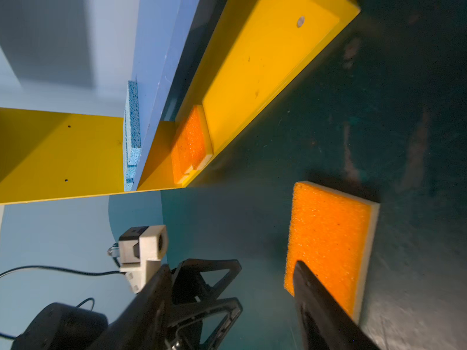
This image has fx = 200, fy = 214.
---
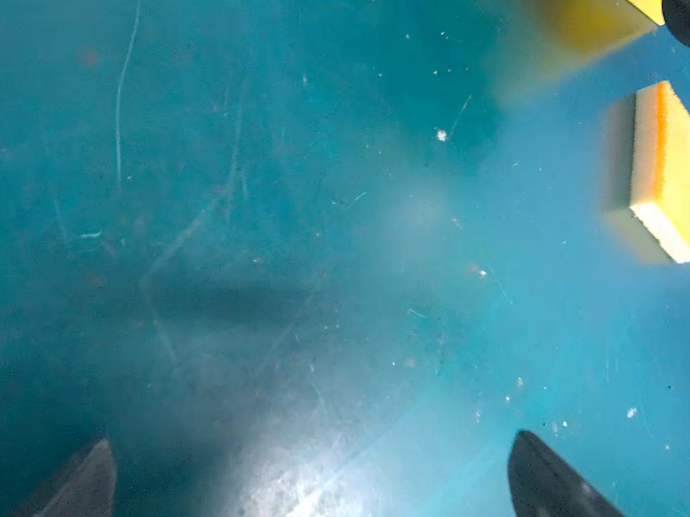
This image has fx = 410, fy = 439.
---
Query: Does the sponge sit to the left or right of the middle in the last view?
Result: right
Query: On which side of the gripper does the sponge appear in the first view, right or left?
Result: right
